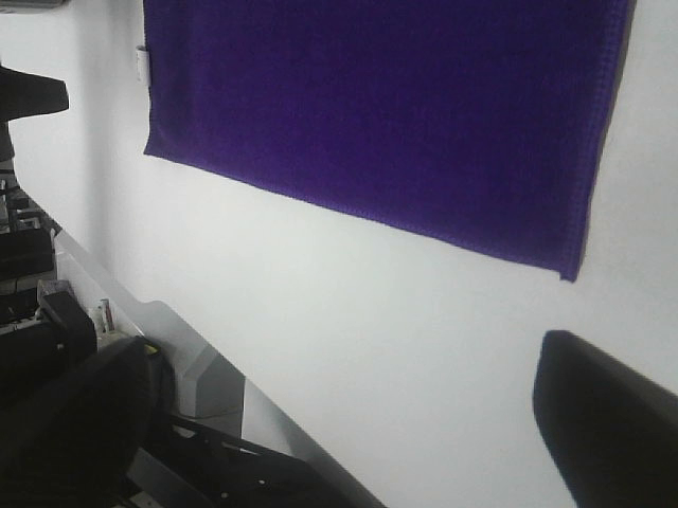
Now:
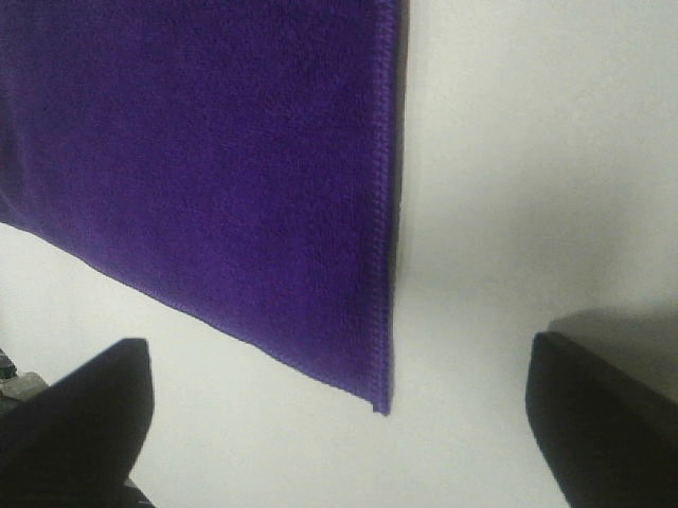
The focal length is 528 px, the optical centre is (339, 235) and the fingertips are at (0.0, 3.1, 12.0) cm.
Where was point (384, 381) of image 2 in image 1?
[576, 252]
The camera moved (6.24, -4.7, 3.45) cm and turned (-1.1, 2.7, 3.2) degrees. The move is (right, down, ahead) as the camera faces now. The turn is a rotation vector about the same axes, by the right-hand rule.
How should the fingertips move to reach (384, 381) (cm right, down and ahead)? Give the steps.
In image 1: (576, 252)
Lens distortion: small
Corrected for the turn = (576, 252) rotated by (1.1, -2.7, -3.2) degrees = (547, 229)
Disparity in x = 547 - 384 = 163 px
Pixels from centre = 547 - 339 = 208 px
Depth = (focal length * move right - pixels from centre * move ahead) / disparity = (528 * 6.24 - 208 * 3.45) / 163 = (3294.72 - 717.6) / 163 = 2577.12 / 163 = 15.8 cm
Right of the camera = (x - centre x) * depth / focal length = (384 - 339) * 15.8 / 528 = 1.3 cm
Down from the camera = (y - centre y) * depth / focal length = (381 - 235) * 15.8 / 528 = 4.4 cm
Offset = (right, down, depth) - fingertips = (1.3, 4.4, 15.8) - (0.0, 3.1, 12.0) = (1.3, 1.3, 3.8) cm
Between the fingers? no
